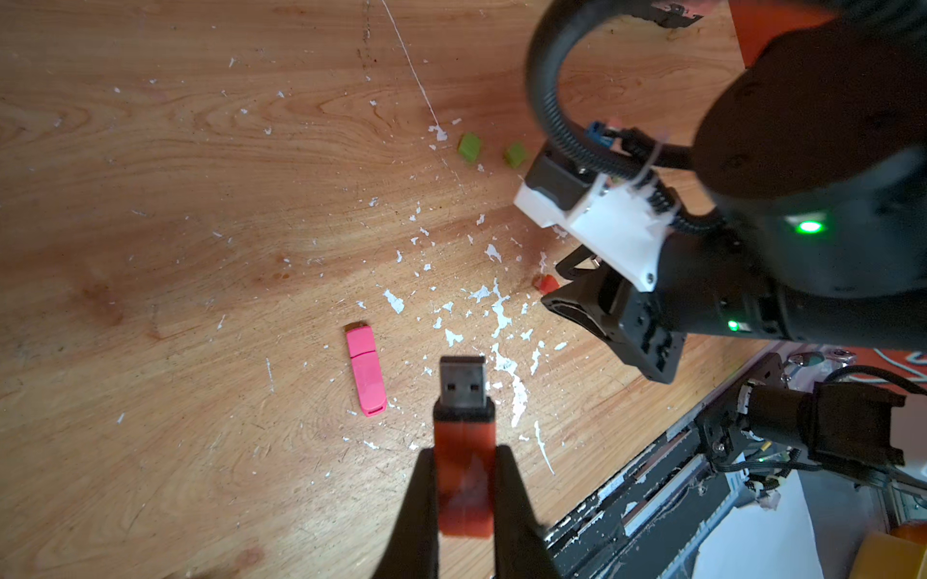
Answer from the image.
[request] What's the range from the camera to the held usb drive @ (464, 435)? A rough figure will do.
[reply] 3 in.
